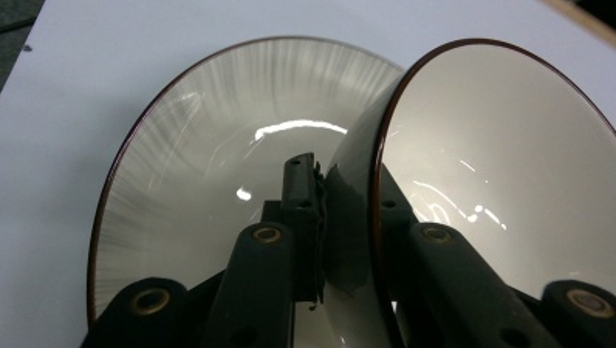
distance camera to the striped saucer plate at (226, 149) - 13.6 cm
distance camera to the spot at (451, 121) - 15.0 cm
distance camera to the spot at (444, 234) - 7.3 cm
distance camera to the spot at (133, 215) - 10.5 cm
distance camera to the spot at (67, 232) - 10.8 cm
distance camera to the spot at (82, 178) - 11.5 cm
